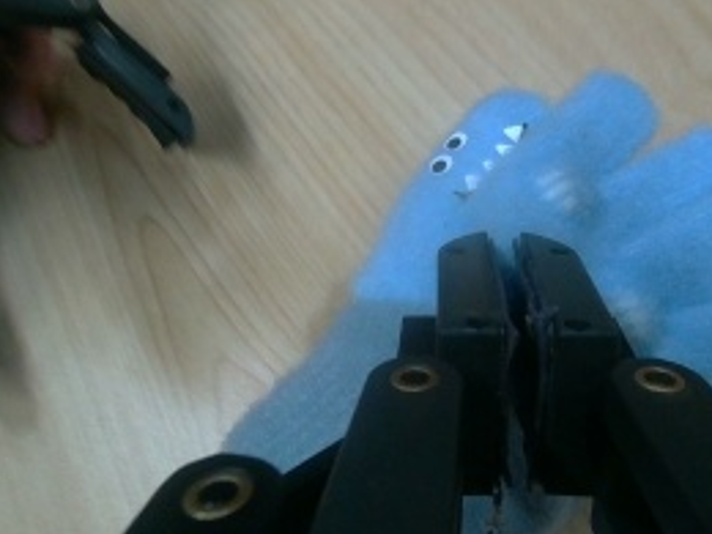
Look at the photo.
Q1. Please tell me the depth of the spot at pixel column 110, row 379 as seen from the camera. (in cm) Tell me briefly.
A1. In camera coordinates, the spot at pixel column 110, row 379 has a depth of 18.4 cm.

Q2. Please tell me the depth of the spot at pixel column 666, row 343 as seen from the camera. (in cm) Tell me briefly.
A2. In camera coordinates, the spot at pixel column 666, row 343 has a depth of 11.7 cm.

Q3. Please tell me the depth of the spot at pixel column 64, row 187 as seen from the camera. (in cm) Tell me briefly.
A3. In camera coordinates, the spot at pixel column 64, row 187 has a depth of 22.0 cm.

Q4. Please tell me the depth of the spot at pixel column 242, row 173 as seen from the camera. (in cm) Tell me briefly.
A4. In camera coordinates, the spot at pixel column 242, row 173 has a depth of 20.6 cm.

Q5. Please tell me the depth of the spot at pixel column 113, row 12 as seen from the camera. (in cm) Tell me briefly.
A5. In camera coordinates, the spot at pixel column 113, row 12 has a depth of 25.6 cm.

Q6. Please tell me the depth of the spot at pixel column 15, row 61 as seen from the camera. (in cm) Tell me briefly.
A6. In camera coordinates, the spot at pixel column 15, row 61 has a depth of 22.0 cm.

